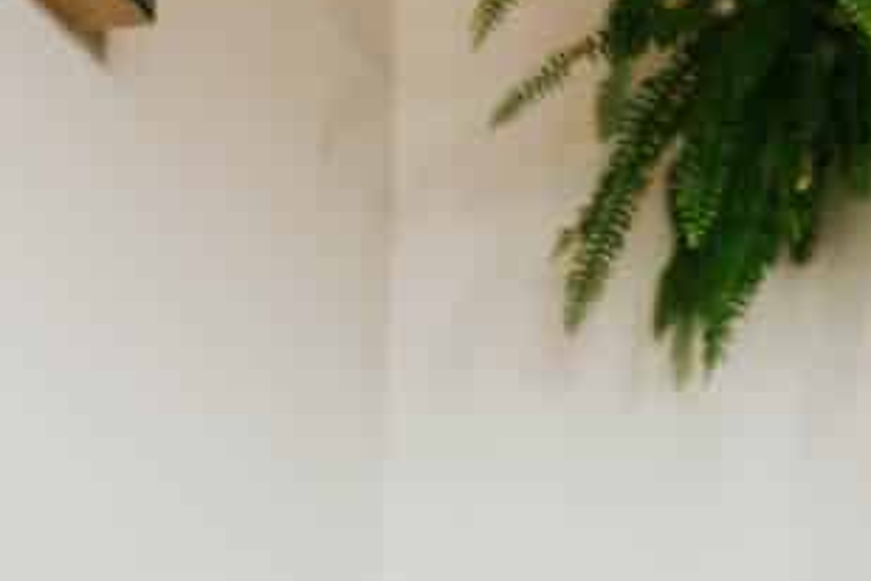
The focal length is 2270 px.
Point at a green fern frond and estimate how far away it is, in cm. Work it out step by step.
Location: (624, 184)
Opposite edges: (567, 322), (680, 54)
Span in the image = √((680 - 567)² + (322 - 54)²) = 291 px
True span ≈ 26.2 cm
Distance = focal length · true span / span in the image = 2270 · 26.2 / 291 = 204.4 cm
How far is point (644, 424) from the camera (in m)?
2.220
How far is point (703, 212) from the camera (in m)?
1.926
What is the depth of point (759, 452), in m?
2.188
